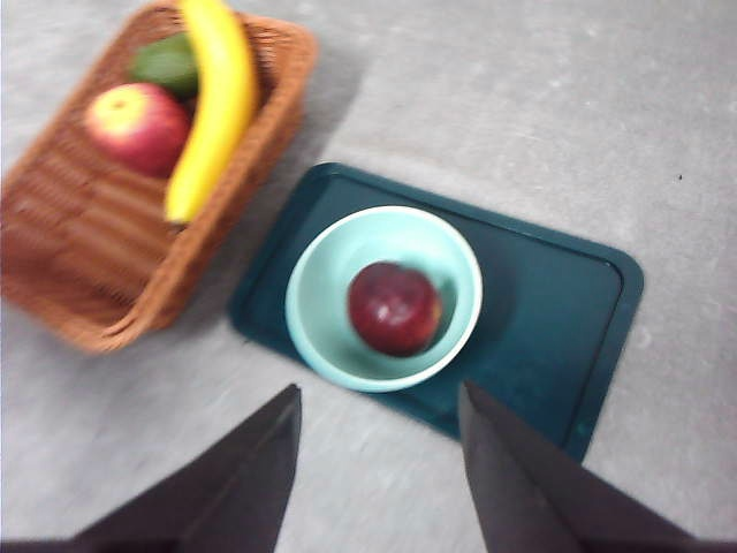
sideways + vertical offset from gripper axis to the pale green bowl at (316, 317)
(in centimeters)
Left 4.1 centimetres, then down 7.8 centimetres.
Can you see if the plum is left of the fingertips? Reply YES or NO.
NO.
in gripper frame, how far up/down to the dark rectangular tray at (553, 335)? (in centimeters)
Down 9.0 centimetres.
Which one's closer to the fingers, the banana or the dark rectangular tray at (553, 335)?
The dark rectangular tray.
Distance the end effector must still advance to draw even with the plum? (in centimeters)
About 18.1 centimetres.
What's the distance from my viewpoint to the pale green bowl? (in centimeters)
About 34.3 centimetres.
